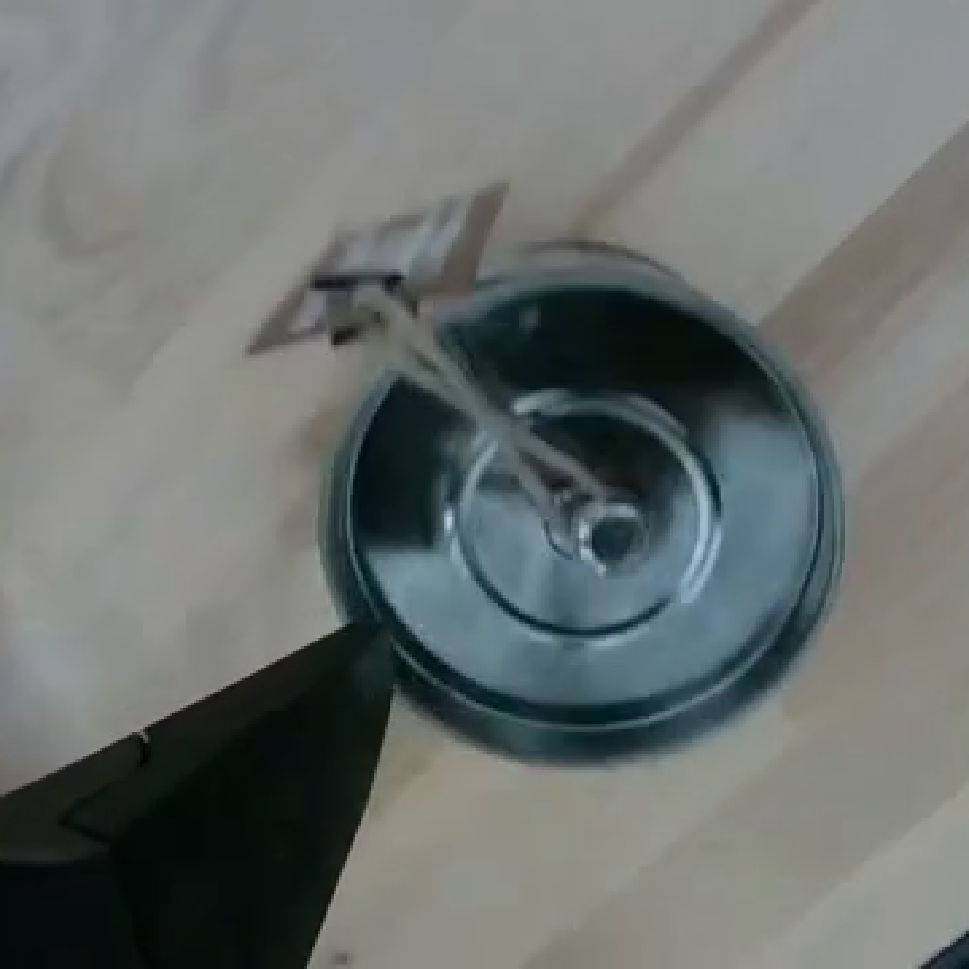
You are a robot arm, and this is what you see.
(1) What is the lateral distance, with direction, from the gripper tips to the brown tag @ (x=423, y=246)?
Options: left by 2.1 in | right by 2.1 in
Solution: left by 2.1 in
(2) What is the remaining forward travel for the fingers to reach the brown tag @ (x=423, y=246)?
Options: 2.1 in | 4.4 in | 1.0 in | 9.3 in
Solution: 4.4 in
